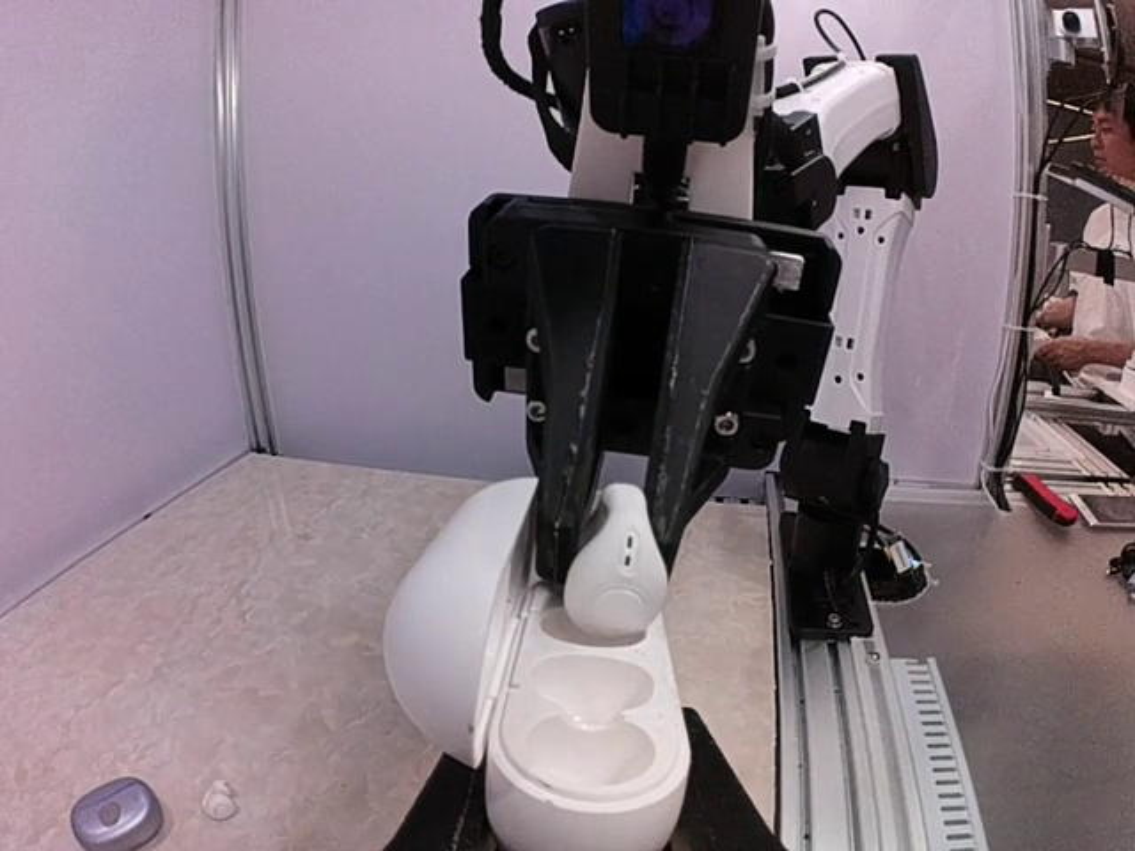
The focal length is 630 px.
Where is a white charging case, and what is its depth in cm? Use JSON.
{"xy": [570, 717], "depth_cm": 7.1}
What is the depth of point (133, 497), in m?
0.659
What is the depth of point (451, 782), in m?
0.072
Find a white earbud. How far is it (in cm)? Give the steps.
Pixel: (616, 585)
Opposite edges: (597, 635), (648, 514)
Apparent size = √((648 − 597)² + (635 − 514)²) = 131 px
Physical size ≈ 2.0 cm
Distance = focal length × physical size / apparent size = 630 × 2.0 / 131 = 9.6 cm
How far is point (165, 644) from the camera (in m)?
0.434
